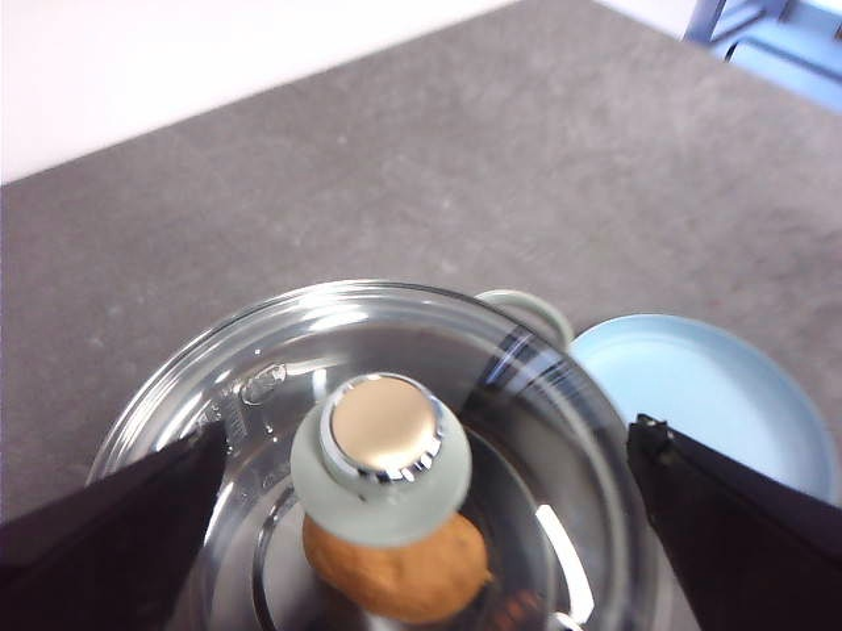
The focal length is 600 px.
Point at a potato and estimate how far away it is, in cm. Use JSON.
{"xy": [422, 581], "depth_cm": 27.7}
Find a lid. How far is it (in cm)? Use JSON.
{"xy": [550, 500], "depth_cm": 31.2}
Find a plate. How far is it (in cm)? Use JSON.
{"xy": [682, 371], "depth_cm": 48.7}
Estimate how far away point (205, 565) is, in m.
0.290
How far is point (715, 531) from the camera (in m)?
0.101
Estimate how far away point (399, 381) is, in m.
0.236
